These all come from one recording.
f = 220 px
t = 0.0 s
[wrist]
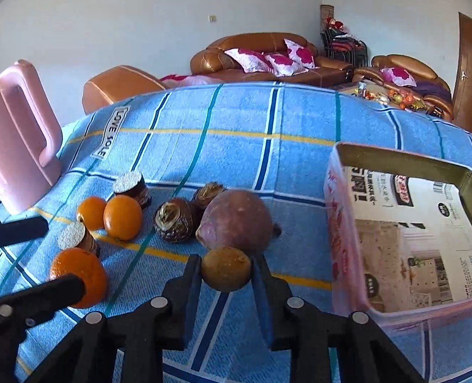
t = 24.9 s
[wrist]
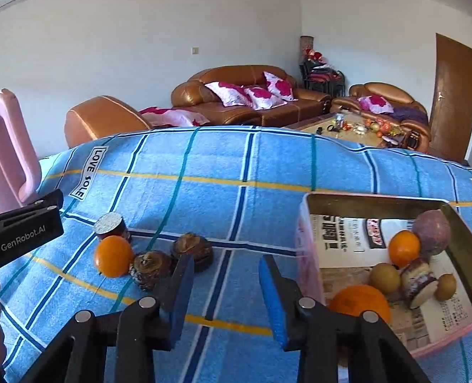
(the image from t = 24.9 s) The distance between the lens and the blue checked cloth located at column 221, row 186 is twenty-five centimetres.
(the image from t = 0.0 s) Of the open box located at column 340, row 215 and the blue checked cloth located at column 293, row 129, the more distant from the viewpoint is the blue checked cloth.
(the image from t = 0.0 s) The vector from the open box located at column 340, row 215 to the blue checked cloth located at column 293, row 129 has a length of thirteen centimetres.
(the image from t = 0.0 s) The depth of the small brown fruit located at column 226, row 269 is ten centimetres.
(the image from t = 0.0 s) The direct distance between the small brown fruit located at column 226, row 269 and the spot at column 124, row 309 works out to nine centimetres.
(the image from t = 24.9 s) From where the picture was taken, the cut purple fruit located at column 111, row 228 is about eighteen centimetres away.
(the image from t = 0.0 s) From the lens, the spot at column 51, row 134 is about twenty-one centimetres away.
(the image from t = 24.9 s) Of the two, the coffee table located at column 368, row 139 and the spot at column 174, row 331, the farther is the coffee table located at column 368, row 139.
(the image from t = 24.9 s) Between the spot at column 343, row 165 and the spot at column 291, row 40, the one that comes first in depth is the spot at column 343, row 165.
